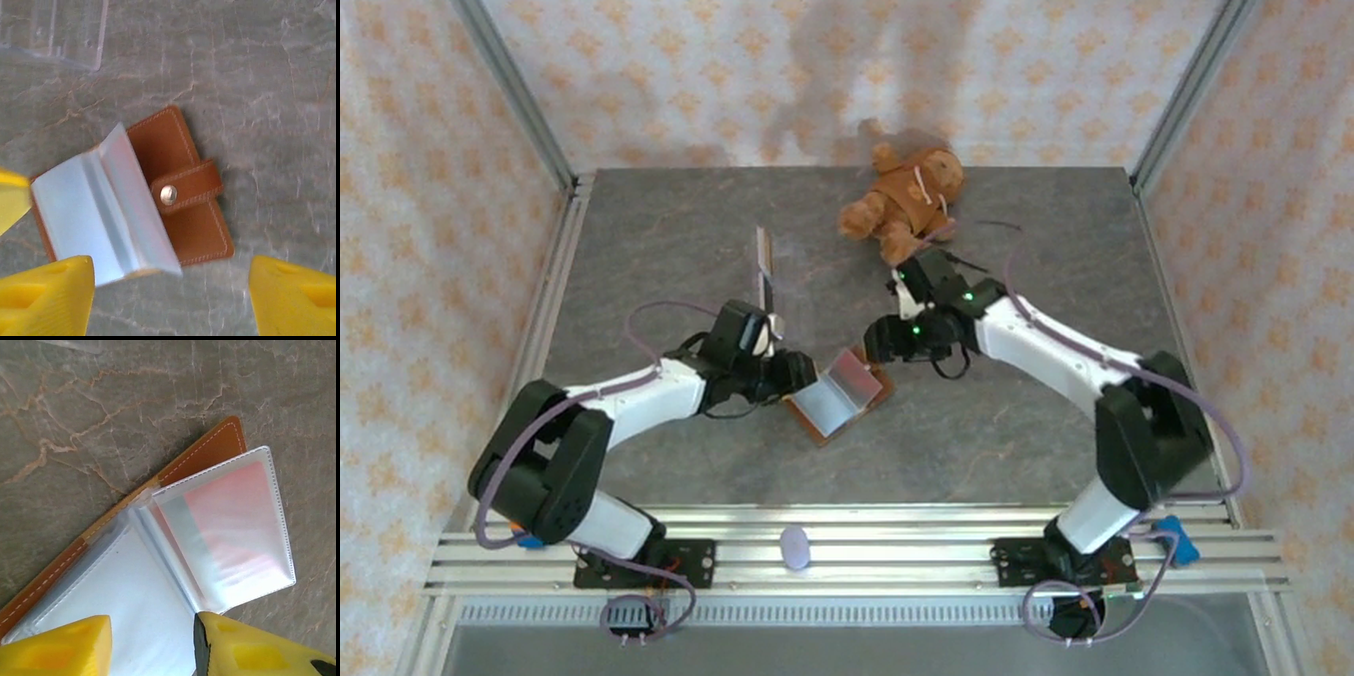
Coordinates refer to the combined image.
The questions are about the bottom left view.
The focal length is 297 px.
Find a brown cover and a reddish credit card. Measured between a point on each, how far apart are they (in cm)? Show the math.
Brown cover: at (201, 458), depth ≈ 14.6 cm
Reddish credit card: at (235, 510), depth ≈ 14.0 cm
Gap in the image plane ≈ 3.0 cm
Depth gap = 14.6 - 14.0 = 0.6 cm
Distance = sqrt(gap in the image plane^2 + depth gap^2) = sqrt(3.0^2 + 0.6^2) = 3.1 cm
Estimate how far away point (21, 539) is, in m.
0.106
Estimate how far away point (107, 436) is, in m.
0.121
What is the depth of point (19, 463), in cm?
10.1
